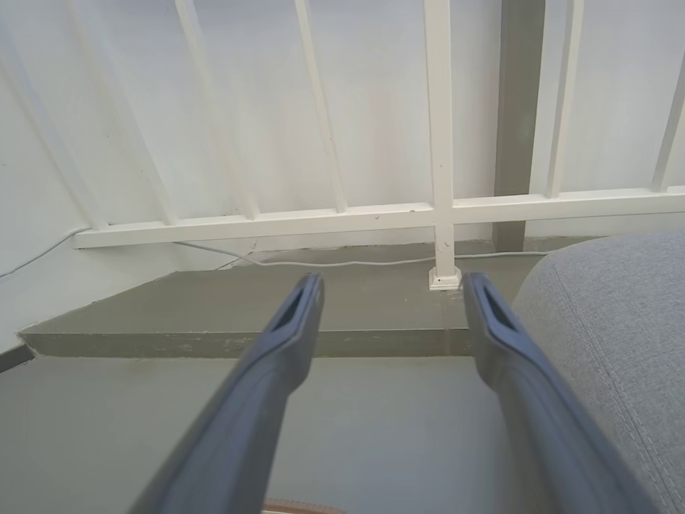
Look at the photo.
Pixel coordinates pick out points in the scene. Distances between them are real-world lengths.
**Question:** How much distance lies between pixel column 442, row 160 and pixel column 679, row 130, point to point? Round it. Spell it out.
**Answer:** Fifteen inches.

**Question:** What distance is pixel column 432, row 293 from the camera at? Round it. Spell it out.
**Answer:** Twenty-eight inches.

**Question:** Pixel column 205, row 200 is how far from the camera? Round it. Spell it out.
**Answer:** Thirty-nine inches.

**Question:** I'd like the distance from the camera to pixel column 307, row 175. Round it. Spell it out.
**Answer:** Thirty-seven inches.

